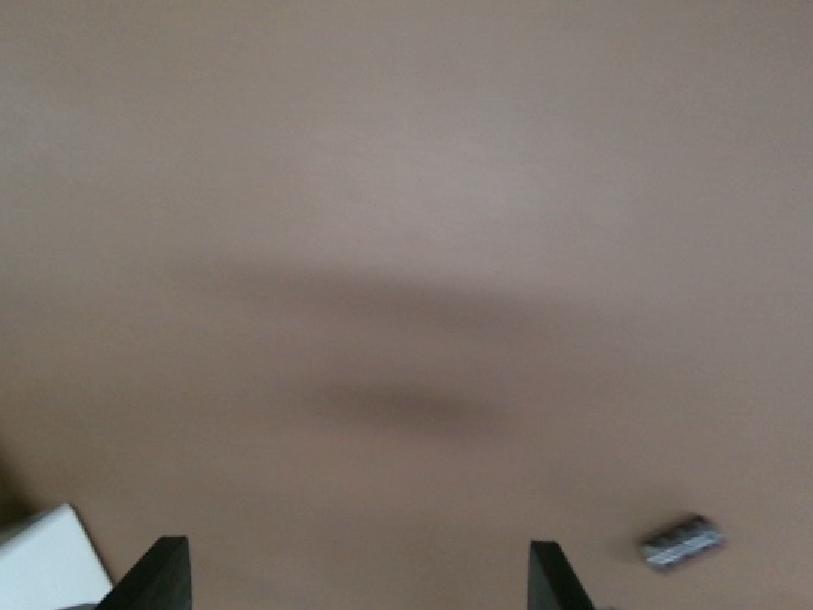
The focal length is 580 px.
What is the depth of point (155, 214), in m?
0.49
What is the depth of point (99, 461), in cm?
54.5
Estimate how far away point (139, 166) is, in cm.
48.7
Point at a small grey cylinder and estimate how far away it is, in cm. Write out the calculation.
Location: (680, 542)
Edge pixels: (643, 558), (715, 525)
Size in the image = sqrt((715 - 643)^2 + (558 - 525)^2) = 79 px
Physical size ≈ 6.8 cm
Distance = focal length * physical size / size in the image = 580 * 6.8 / 79 = 49.9 cm
